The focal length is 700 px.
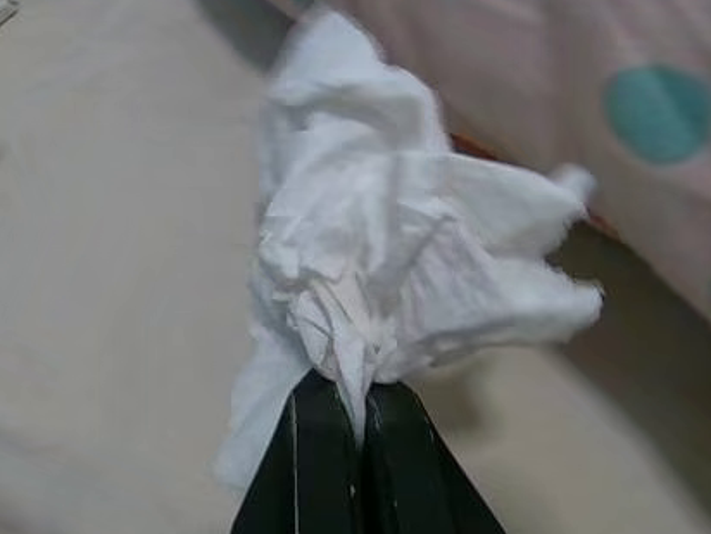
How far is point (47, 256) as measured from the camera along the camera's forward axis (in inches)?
8.83

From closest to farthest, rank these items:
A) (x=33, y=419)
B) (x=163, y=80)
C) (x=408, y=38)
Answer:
(x=408, y=38) → (x=33, y=419) → (x=163, y=80)

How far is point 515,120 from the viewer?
135mm

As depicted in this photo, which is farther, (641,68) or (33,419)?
(33,419)

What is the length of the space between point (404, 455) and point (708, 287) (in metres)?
0.06

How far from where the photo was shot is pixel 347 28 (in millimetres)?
122

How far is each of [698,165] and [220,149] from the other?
6.73 inches

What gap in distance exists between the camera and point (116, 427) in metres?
0.18

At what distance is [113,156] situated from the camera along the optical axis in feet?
0.82

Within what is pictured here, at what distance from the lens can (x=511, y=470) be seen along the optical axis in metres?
0.15

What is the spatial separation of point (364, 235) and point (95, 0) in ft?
0.88

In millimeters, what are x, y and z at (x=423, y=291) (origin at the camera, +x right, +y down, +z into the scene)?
(9, 4, 101)

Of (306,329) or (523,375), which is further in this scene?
(523,375)

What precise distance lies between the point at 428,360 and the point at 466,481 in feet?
0.07

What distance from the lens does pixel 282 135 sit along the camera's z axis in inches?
4.76

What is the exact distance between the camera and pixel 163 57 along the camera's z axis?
281mm

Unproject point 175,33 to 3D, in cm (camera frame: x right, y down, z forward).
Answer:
(-7.5, -9.6, 29.0)

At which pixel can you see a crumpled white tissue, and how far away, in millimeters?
[382,256], 101 millimeters
